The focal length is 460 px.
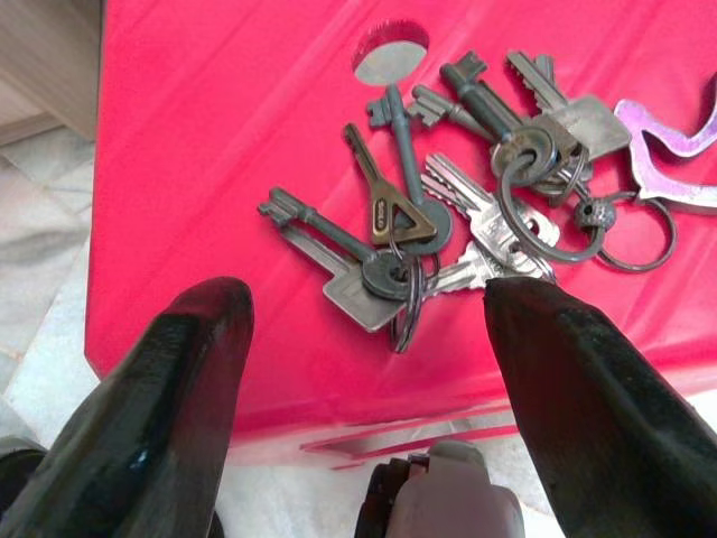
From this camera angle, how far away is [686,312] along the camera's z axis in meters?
0.120

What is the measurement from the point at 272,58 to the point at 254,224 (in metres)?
0.074

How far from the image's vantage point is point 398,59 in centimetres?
17.5

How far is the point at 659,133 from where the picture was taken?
132mm

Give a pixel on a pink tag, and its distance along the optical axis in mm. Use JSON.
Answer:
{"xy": [653, 122], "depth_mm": 134}

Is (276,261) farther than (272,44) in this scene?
No

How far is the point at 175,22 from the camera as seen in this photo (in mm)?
203

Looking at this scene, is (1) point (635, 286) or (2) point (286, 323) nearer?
(1) point (635, 286)

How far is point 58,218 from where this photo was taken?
30.79 inches

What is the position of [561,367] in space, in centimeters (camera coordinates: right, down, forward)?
(3.2, 1.6, 6.9)

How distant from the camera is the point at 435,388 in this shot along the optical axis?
0.130 m

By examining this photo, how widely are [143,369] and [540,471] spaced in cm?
6.8

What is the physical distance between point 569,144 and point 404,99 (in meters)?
0.060

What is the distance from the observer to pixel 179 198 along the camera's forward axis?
17.1cm

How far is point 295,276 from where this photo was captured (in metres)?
0.152

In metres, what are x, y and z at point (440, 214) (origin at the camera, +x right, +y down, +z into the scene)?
(0.026, -0.015, 0.138)

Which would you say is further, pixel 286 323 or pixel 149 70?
pixel 149 70

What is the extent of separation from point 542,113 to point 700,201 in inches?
1.96
